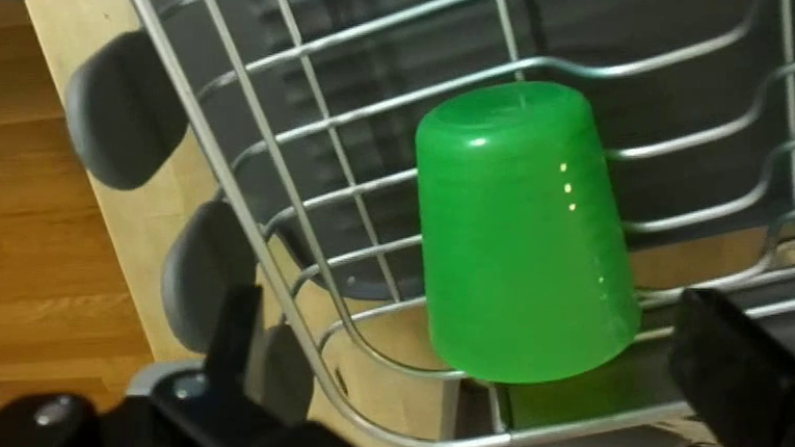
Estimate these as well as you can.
> depth from camera for the green cup
A rough figure will do.
about 245 millimetres
> How far does the green cup extend at its longest? A rough figure will do.
about 102 millimetres
> Looking at the picture, what's the actual width of the green cup? A rough figure will do.
about 68 millimetres
